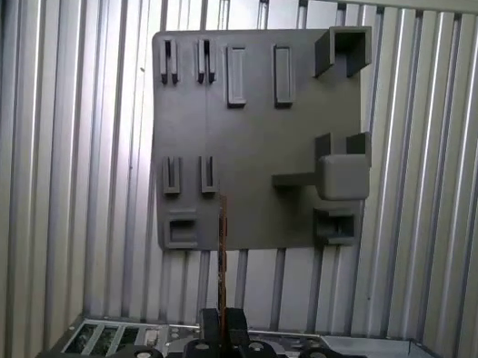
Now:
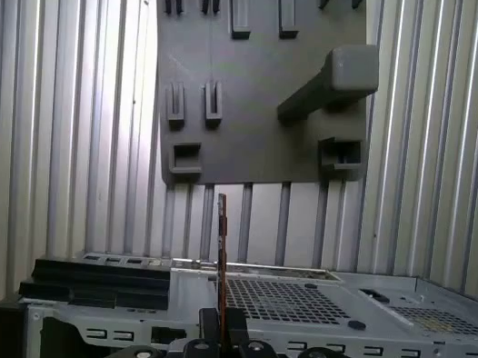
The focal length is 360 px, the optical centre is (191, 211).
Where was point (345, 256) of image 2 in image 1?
[339, 319]
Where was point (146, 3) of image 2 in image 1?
[143, 70]
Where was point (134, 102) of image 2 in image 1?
[130, 167]
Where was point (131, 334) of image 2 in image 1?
out of view
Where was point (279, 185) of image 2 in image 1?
[274, 250]
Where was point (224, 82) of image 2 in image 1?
[220, 153]
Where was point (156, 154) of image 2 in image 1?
[152, 221]
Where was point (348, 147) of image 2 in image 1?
[342, 219]
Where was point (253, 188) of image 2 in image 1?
[248, 253]
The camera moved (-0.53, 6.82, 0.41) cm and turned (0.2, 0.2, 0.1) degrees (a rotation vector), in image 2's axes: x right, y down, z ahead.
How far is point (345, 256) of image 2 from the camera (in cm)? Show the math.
In image 1: (339, 319)
Lens distortion: small
Corrected for the turn = (339, 319) rotated by (-0.2, -0.2, -0.1) degrees = (338, 320)
Disparity in y = 320 - 256 = 64 px
Pixels from centre = 320 - 211 = 109 px
Depth = (focal length * move down - pixels from centre * move ahead) / disparity = (360 * 6.82 - 109 * 0.41) / 64 = (2455.2 - 44.69) / 64 = 2410.51 / 64 = 37.7 cm
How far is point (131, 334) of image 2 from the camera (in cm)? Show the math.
In image 1: out of view, so can't triangulate
Depth ≈ 19.9 cm
